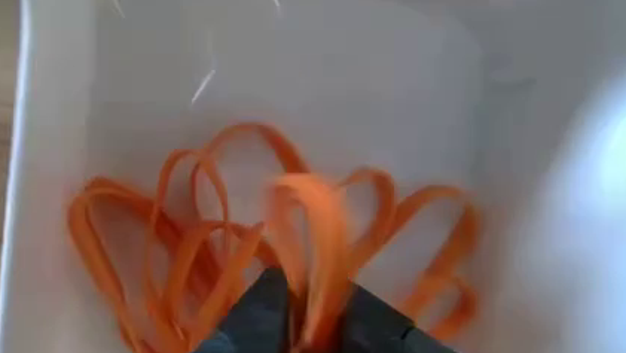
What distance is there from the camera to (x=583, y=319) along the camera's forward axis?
13.0 centimetres

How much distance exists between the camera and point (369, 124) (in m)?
0.150

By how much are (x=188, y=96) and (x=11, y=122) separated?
4.7cm

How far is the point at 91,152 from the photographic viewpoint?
0.409 feet

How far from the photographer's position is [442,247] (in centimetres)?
16.1

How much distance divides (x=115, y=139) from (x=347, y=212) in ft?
0.232

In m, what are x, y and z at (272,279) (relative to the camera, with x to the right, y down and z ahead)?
(-0.008, 0.020, 0.093)

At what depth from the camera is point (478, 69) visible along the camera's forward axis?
159mm

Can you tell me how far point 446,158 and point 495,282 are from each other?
4.1cm

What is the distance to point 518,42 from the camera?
146 mm

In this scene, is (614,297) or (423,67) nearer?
(614,297)

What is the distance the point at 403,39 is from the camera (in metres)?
0.152

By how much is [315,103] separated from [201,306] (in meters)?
0.067

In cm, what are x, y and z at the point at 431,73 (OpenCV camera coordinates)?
(3.6, -3.2, 15.7)

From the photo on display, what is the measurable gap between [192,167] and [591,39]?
0.109 metres

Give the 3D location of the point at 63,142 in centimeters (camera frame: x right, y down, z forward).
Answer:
(-6.7, -0.9, 12.3)

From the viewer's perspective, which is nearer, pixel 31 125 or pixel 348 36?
pixel 31 125

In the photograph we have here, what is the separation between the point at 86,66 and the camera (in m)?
0.124

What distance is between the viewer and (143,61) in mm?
127

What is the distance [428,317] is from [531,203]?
48mm
